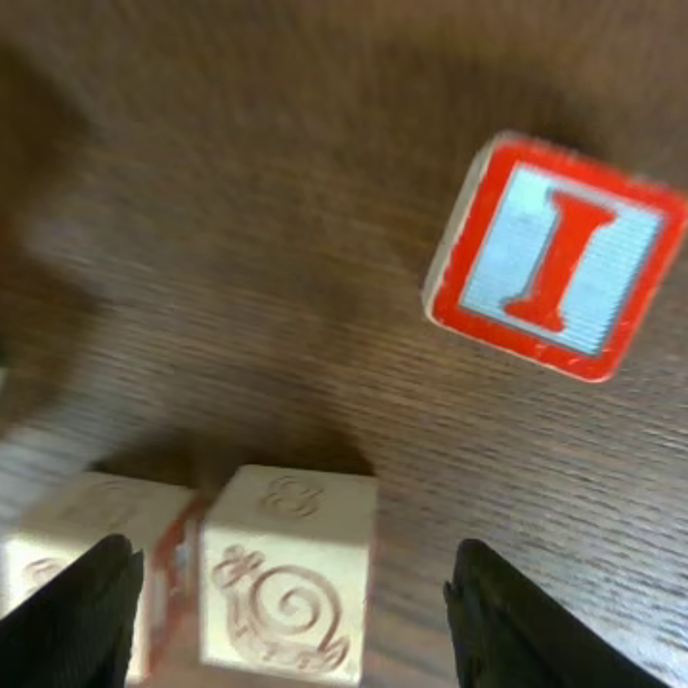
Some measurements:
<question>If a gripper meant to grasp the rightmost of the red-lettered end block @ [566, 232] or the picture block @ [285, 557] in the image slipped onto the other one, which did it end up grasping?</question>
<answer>The picture block.</answer>
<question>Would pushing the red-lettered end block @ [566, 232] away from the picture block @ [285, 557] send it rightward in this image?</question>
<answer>Yes.</answer>
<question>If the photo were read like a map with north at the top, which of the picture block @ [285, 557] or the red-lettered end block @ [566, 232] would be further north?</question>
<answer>The red-lettered end block.</answer>
